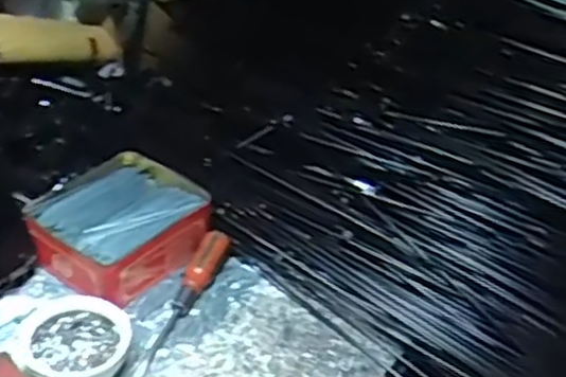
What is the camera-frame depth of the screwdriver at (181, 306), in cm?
56.0
